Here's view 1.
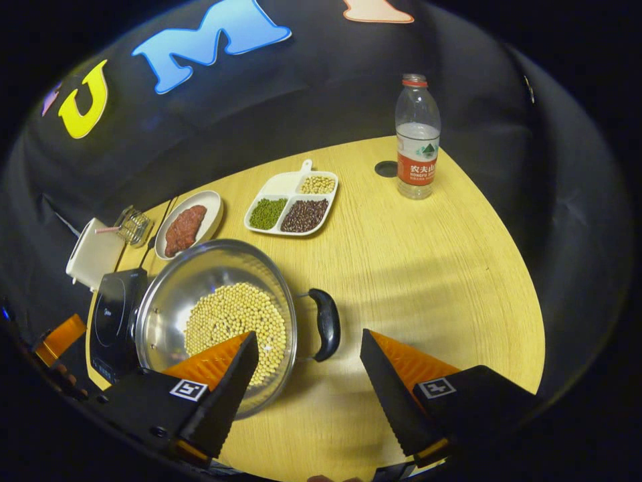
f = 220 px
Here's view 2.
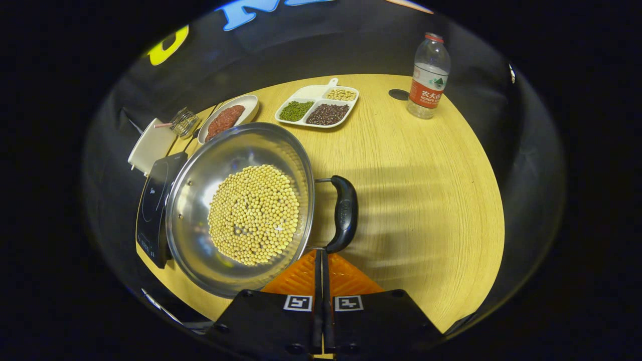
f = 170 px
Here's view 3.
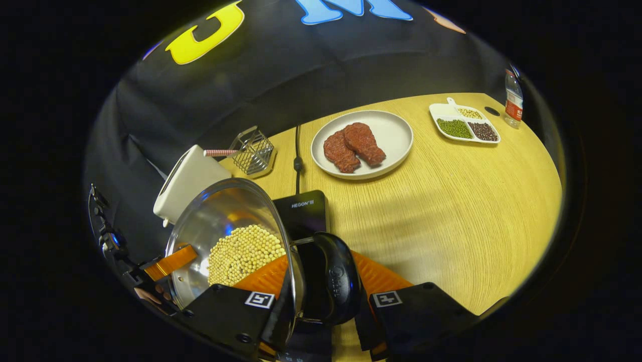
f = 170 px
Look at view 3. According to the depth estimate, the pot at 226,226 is 8.3 inches from the camera.
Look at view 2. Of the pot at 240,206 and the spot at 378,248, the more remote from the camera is the pot at 240,206.
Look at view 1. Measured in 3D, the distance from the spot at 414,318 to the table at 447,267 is 3.5 inches.
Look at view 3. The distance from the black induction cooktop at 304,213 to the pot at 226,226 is 5.2 inches.
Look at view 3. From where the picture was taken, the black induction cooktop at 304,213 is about 8.0 inches away.
